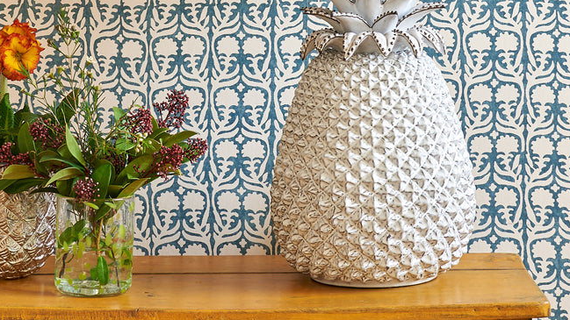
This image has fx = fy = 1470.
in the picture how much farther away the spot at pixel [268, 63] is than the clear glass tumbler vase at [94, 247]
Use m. 0.25 meters.
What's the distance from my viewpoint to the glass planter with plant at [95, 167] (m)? 1.61 meters.
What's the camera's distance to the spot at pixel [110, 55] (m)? 1.86 meters.
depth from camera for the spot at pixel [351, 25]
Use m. 1.58 meters.
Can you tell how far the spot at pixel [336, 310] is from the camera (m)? 1.55 meters.
